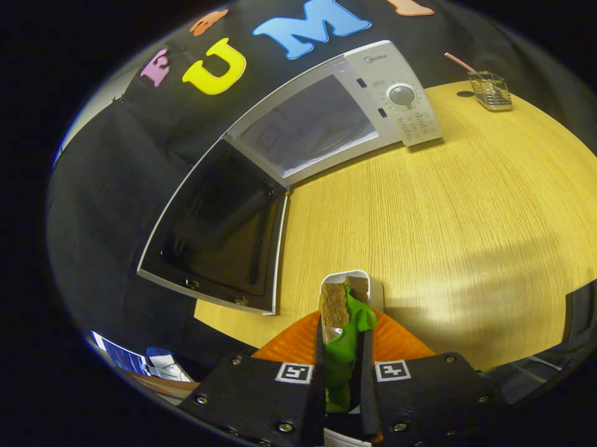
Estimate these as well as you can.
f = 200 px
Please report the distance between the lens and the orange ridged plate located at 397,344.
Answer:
Somewhere near 7.6 cm.
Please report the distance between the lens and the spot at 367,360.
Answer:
Somewhere near 6.7 cm.
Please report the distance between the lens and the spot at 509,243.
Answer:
Somewhere near 13.2 cm.
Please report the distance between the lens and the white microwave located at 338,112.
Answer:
Somewhere near 32.4 cm.
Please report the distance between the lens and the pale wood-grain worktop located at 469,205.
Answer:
Somewhere near 19.4 cm.
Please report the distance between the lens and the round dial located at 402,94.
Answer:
Somewhere near 21.3 cm.
